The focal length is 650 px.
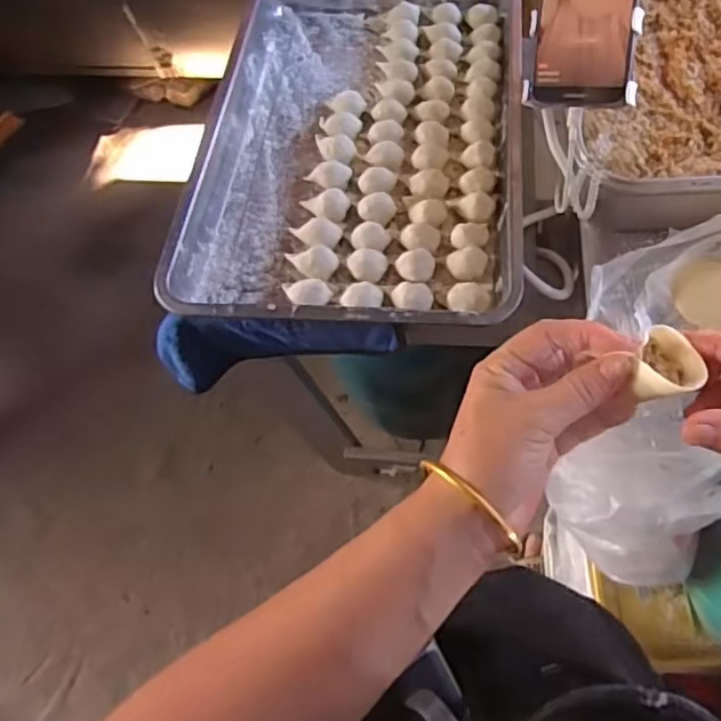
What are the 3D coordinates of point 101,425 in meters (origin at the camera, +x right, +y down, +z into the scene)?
(-0.524, 0.115, 1.490)

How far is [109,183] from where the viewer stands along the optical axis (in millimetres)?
1783

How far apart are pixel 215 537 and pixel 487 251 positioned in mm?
888

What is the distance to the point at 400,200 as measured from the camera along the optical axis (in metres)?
0.669

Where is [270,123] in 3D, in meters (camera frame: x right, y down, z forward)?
(-0.104, -0.283, 0.753)

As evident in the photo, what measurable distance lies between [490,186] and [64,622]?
1186 mm

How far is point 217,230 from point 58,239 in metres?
1.151

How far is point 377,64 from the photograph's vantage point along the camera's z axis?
0.754 meters

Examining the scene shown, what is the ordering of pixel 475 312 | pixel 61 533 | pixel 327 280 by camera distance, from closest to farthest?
1. pixel 475 312
2. pixel 327 280
3. pixel 61 533

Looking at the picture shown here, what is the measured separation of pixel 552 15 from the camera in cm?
44.7

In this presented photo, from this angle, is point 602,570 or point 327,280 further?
point 602,570

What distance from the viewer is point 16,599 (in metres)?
1.380

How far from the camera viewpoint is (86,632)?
1.314 meters

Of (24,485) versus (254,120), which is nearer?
(254,120)

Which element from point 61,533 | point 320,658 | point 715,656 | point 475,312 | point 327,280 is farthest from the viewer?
point 61,533

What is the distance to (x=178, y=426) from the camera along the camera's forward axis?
1.466m

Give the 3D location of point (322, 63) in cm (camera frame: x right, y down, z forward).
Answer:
(-4.7, -37.9, 78.5)

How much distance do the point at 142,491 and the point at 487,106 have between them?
41.04 inches

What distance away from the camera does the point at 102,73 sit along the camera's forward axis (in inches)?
72.63

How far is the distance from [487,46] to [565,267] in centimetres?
31.0

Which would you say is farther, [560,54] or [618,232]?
[618,232]

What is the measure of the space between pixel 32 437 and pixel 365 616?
1345 millimetres

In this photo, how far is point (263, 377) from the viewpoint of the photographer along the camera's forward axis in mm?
1414
